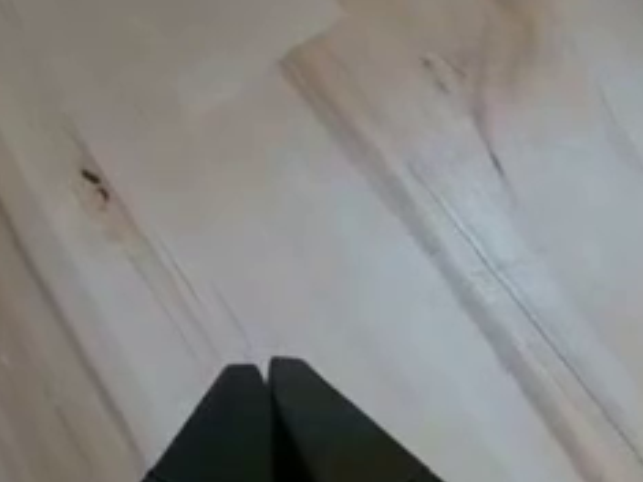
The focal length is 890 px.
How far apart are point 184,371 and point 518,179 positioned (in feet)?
0.287

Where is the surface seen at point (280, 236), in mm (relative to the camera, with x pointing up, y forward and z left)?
(1, 211, 11)

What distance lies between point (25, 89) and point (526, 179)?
0.128m

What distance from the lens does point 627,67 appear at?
21.3 centimetres

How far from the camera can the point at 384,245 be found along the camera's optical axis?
209mm

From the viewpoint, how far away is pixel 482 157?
211 mm

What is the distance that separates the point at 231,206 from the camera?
0.214 meters

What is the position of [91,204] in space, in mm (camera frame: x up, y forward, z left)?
(9, 218, 58)

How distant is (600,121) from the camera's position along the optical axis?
0.211m

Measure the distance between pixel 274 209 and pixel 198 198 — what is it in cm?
1.9

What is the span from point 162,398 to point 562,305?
0.091 m

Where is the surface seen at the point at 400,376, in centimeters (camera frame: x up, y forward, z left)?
(-3.0, 20.1, -1.6)

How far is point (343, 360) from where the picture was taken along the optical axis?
7.99 inches

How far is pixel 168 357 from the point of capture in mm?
206

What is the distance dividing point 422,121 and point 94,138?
82 millimetres

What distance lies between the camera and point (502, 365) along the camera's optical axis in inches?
7.87

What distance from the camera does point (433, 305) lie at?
0.204m
